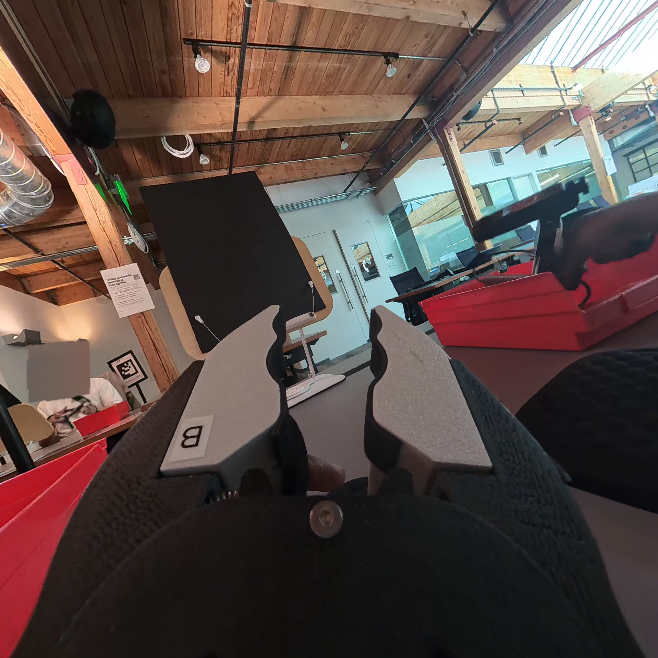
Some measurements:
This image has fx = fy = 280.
measured depth of the point at (188, 81):
2.71 metres
depth of the point at (499, 56):
3.44 metres
the table seen at (480, 363) camera range:
0.40 metres
camera proximity the point at (630, 72) vs the point at (98, 175):
the point at (98, 175)
deeper object, the point at (406, 83) vs the point at (587, 368):
the point at (406, 83)
lens-to-point at (618, 30) distance:
3.97 metres
the point at (406, 83) → the point at (188, 81) length:
2.95 metres
dist the point at (499, 56) to the table seen at (480, 363):
4.98 metres
